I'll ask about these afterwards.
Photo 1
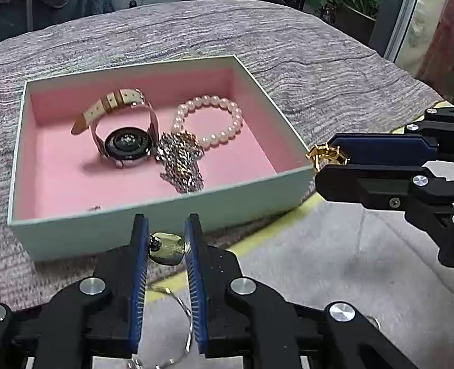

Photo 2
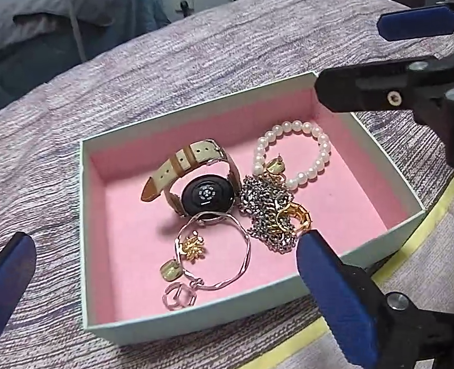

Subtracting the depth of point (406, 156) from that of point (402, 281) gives -5.9 centimetres.
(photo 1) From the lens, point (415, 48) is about 183.2 centimetres away.
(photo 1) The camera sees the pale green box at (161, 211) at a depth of 18.2 centimetres.
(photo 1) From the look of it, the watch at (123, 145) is 25.1 centimetres from the camera.
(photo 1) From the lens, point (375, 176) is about 13.1 centimetres away.
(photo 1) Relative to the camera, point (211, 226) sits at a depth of 21.8 centimetres.
